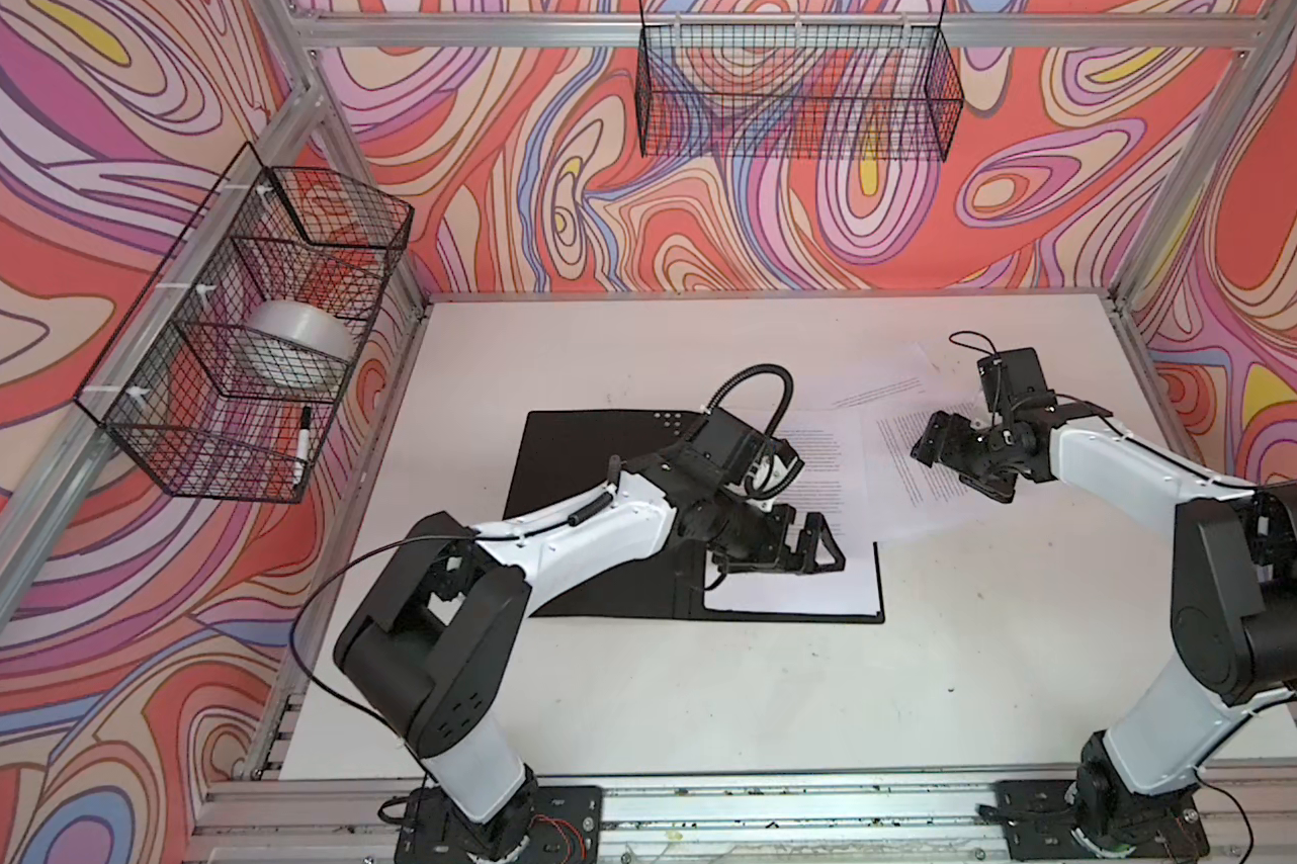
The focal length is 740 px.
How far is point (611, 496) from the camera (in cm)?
58.4
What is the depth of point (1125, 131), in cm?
106.4
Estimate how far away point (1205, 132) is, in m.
1.036
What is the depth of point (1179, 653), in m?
0.528
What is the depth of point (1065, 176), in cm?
112.4
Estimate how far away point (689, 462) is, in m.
0.716
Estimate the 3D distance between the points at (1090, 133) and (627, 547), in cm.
89.7
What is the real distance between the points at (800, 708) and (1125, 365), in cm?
74.2
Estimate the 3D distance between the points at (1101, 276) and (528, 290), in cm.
98.5
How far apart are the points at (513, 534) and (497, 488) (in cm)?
52.5
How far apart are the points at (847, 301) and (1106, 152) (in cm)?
44.7
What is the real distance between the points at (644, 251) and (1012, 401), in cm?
66.0
